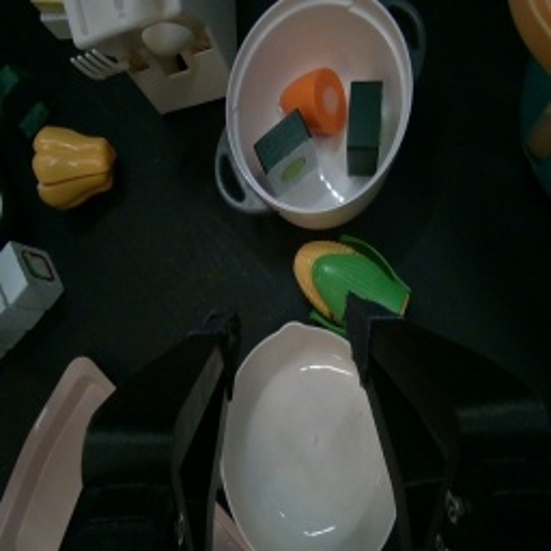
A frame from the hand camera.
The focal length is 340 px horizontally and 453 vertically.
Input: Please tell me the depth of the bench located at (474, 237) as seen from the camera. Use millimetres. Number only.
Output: 229
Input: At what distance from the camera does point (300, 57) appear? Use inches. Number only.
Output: 9.5
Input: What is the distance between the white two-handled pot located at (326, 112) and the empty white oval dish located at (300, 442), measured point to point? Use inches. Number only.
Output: 6.9
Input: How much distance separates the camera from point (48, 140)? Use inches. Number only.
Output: 11.2
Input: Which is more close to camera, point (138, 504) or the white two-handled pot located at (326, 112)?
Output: point (138, 504)
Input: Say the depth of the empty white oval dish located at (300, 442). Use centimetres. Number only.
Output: 23.9
